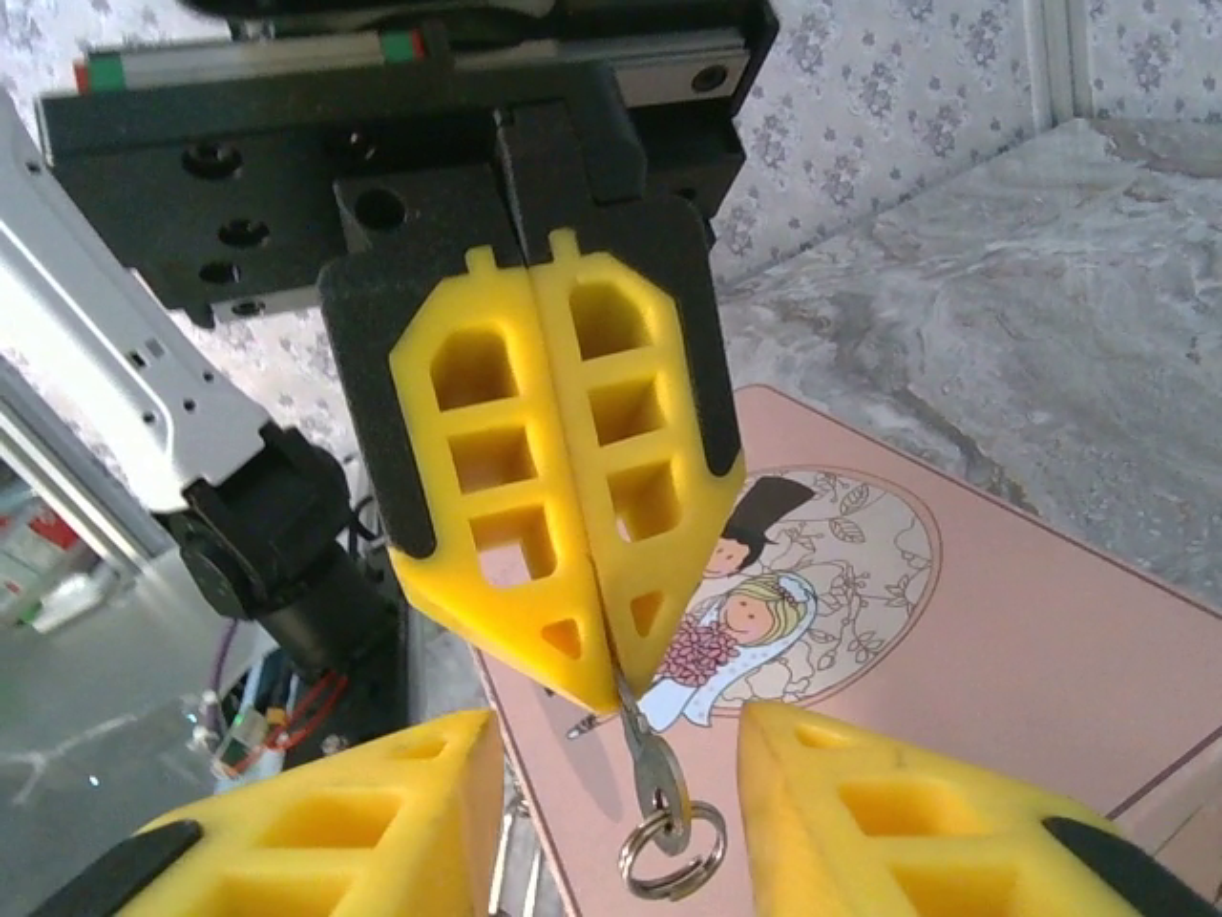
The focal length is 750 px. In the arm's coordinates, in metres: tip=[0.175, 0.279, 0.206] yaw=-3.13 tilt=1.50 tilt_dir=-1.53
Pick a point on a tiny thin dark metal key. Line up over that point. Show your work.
Tiny thin dark metal key: at (640, 746)
Spot straight below the gripper: (634, 763)
Error right in the picture ≈ 0.002 m
Error up in the picture ≈ 0.001 m
Picture right, in the arm's axes = (cos(yaw), sin(yaw)) = (cos(-3.13), sin(-3.13)) = (-1.000, -0.012)
Picture up, in the arm's axes = (-sin(yaw), cos(yaw)) = (0.012, -1.000)
Move = error right · picture right + error up · picture up = 0.002 · (-1.000, -0.012) + 0.001 · (0.012, -1.000) = (-0.002, -0.001) m
Target = tip + move = (0.175, 0.279) + (-0.002, -0.001) = (0.173, 0.278) m
Length of the move = √((-0.002)² + (-0.001)²) = 0.002 m
Lined up to begin with (within 0.02 m)? 0.002 < 0.02, so yes
